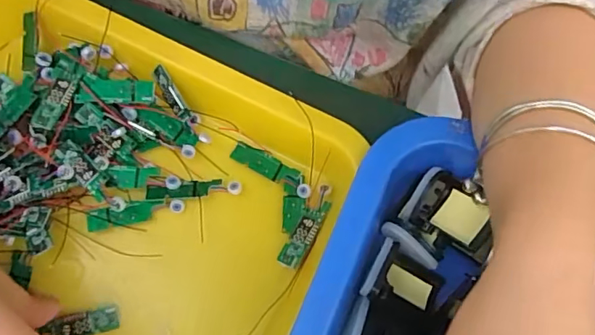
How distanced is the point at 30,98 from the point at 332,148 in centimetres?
17.0

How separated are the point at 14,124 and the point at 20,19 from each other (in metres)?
0.068

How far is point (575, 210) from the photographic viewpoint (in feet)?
0.657

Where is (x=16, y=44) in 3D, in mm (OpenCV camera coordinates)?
(-166, -73, 304)

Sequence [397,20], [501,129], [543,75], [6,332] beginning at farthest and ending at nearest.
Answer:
[397,20] → [543,75] → [501,129] → [6,332]

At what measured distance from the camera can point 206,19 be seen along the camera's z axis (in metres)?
0.306

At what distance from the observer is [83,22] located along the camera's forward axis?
11.35 inches

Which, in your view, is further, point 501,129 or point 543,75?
point 543,75

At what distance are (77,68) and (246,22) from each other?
0.100m

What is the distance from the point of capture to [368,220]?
0.849 feet

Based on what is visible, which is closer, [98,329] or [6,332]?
[6,332]

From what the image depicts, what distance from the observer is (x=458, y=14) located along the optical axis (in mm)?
287

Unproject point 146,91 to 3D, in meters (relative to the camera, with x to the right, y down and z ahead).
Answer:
(-0.084, -0.042, 0.284)

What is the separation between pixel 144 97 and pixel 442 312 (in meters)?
0.201

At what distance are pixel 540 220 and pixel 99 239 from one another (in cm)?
22.2

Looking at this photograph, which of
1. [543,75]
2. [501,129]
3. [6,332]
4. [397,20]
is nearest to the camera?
[6,332]

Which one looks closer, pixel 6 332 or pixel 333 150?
pixel 6 332

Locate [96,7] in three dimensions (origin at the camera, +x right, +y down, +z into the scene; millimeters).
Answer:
(-113, -90, 290)

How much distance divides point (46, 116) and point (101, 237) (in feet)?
0.236

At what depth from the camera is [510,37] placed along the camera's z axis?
0.278 m

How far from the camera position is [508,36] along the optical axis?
10.95 inches

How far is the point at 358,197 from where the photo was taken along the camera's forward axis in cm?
26.2

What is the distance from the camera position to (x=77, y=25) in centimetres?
28.8
